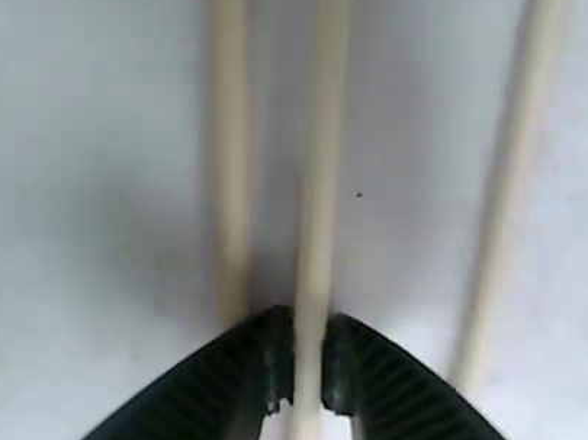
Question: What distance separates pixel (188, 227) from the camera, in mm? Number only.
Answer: 133

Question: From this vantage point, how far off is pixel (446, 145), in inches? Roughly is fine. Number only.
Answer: 5

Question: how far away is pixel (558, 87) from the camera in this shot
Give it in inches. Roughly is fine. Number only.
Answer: 5

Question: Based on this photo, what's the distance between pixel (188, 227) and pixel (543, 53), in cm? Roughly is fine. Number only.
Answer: 8

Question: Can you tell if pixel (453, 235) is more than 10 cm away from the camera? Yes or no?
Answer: yes

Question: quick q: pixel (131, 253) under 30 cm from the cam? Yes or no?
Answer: yes

